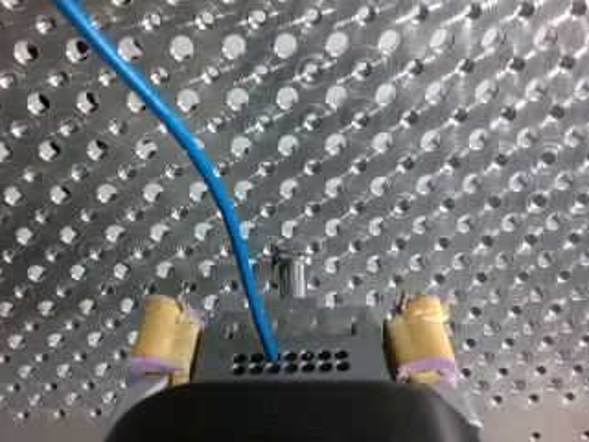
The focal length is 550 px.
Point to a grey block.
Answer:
(291, 325)

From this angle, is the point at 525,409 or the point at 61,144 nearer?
the point at 61,144

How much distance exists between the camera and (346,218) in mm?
251

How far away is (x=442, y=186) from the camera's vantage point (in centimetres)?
24.5

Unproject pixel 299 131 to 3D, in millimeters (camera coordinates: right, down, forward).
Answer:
(2, -37, 231)

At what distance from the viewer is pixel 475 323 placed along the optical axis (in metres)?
0.279

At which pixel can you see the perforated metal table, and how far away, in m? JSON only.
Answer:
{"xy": [494, 139], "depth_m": 0.236}

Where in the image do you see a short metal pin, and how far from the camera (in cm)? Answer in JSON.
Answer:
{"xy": [291, 271], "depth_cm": 24.8}

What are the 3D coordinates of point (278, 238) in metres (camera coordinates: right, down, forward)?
(-0.007, 0.008, 0.255)

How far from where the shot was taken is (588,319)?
281 mm

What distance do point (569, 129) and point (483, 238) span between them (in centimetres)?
5.8

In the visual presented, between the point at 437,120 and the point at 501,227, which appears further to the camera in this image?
the point at 501,227

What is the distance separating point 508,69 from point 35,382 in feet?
0.894

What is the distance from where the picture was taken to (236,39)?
21.4 centimetres

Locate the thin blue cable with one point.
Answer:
[199,166]

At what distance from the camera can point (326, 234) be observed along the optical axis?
0.834 feet

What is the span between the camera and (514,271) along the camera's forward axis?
26.6 centimetres

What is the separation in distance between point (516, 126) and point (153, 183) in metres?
0.155

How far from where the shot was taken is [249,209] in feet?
0.811

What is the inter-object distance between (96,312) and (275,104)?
0.445 feet
